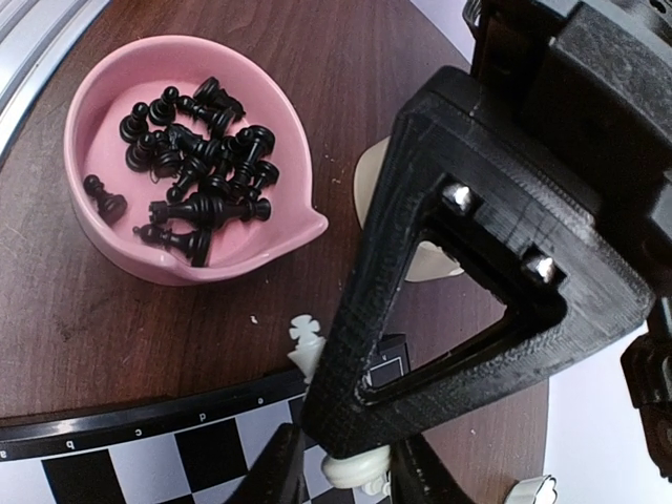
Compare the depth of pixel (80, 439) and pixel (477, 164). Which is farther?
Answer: In terms of distance to the camera, between pixel (80, 439) and pixel (477, 164) the larger belongs to pixel (80, 439).
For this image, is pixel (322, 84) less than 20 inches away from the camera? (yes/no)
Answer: Yes.
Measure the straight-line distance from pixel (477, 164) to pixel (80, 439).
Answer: As the crow flies, pixel (477, 164) to pixel (80, 439) is 6.6 inches.
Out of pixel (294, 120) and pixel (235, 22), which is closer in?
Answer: Pixel (294, 120) and pixel (235, 22) differ in depth, and the closer of them is pixel (294, 120).
